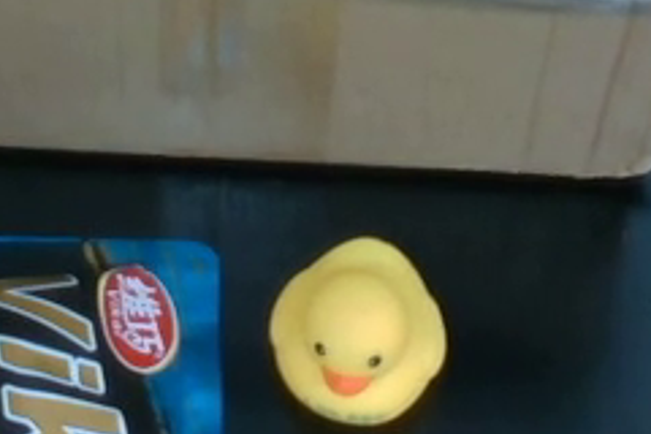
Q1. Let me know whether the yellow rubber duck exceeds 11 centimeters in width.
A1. no

